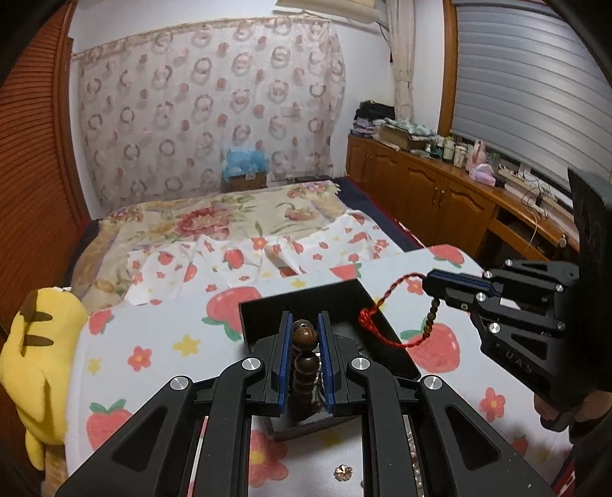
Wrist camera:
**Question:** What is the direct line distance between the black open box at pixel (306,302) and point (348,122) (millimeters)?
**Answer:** ~2211 millimeters

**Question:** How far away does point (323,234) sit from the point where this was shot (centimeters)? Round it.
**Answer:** ~88 centimeters

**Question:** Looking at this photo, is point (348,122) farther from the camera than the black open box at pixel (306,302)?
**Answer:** Yes

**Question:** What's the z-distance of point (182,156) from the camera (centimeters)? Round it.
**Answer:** ~158 centimeters

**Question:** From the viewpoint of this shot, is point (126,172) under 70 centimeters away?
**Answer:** No

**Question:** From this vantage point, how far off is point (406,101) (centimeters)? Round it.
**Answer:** ~156 centimeters

